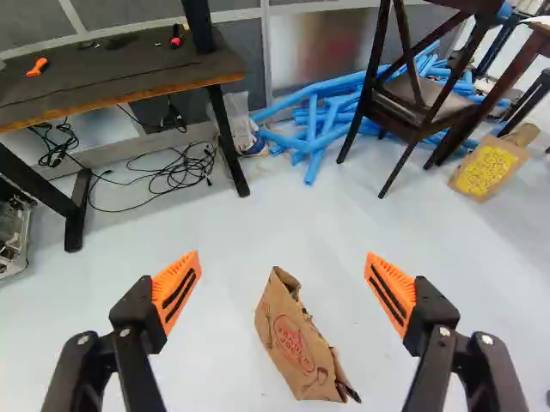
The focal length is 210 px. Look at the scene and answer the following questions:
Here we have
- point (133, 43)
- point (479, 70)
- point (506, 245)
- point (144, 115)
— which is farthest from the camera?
point (479, 70)

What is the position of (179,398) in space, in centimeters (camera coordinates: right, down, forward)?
(-36.6, 64.7, 70.1)

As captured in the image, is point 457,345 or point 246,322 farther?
point 246,322

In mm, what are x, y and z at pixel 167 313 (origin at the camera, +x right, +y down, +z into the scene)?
(-72, 62, 126)

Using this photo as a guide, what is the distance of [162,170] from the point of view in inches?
51.43

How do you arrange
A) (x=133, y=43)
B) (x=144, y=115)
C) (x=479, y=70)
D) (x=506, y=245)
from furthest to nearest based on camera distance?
(x=479, y=70)
(x=144, y=115)
(x=506, y=245)
(x=133, y=43)

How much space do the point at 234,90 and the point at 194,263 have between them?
4.651 ft

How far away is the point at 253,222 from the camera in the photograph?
1.098m

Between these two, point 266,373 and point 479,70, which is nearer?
point 266,373

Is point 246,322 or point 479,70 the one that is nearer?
point 246,322

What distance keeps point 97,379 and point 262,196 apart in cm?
111.5

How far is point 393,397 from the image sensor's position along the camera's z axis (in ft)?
2.322

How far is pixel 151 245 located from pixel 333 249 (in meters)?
0.907

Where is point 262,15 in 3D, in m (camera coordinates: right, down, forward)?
(-0.113, -1.065, 1.071)

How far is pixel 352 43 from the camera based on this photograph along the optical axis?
4.437 feet

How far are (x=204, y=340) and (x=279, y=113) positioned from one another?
4.860ft

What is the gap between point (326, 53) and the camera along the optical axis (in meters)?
1.346

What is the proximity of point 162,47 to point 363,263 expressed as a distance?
1.258 meters

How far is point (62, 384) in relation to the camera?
0.258ft

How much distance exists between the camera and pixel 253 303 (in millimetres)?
877

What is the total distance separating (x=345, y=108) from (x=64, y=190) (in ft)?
6.218

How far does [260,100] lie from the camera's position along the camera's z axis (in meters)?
1.422

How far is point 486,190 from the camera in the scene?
3.771ft
